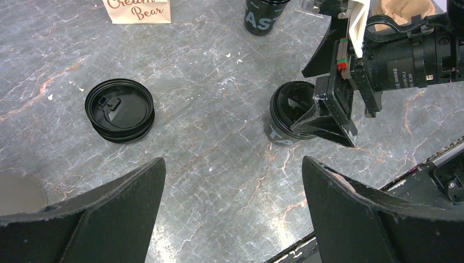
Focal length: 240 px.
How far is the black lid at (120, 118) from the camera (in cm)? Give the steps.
Real size ≈ 10.1 cm
Endpoints: (114, 78), (125, 142)
Size in the image = √((125 - 114)² + (142 - 78)²) = 65 px
Depth = focal length · real size / size in the image = 240 · 10.1 / 65 = 37.3 cm
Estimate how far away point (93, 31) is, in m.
0.440
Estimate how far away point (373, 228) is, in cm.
7.2
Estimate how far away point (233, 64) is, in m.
0.461
